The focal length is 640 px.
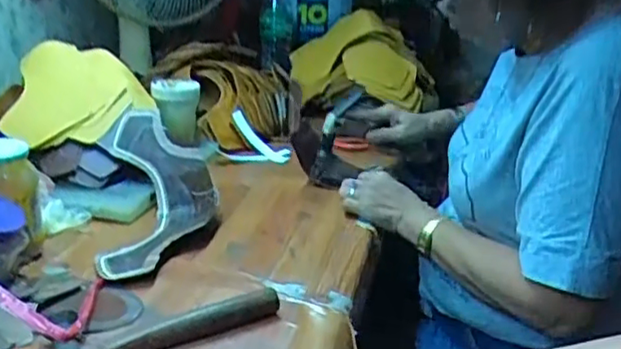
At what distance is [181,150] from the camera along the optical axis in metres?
0.920

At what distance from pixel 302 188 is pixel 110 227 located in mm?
285

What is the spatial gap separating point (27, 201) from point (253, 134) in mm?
488

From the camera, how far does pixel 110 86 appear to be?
0.982 meters

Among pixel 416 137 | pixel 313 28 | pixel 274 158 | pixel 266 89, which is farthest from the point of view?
pixel 313 28

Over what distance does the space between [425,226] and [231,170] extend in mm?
367

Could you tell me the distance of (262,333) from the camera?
2.024 feet

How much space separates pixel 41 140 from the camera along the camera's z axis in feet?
3.248

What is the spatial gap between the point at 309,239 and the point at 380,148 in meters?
0.250

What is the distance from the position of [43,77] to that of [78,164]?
0.186 m

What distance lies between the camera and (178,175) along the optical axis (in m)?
0.918

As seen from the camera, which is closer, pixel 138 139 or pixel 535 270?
pixel 535 270

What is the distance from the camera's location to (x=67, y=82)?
3.303 ft

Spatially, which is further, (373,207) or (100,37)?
(100,37)

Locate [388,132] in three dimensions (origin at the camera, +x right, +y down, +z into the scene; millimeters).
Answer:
(120, -65, 987)

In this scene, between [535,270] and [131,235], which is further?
[131,235]

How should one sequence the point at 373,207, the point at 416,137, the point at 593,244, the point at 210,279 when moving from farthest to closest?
the point at 416,137 → the point at 373,207 → the point at 210,279 → the point at 593,244

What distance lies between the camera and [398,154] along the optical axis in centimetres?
105.4

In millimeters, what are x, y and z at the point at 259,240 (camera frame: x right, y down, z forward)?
(-65, 85, 823)

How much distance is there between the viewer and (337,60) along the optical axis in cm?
136.3

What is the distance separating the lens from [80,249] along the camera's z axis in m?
0.806

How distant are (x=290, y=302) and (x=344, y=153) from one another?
47.4cm

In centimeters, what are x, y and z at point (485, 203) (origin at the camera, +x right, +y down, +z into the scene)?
(20.3, 3.4, 74.4)
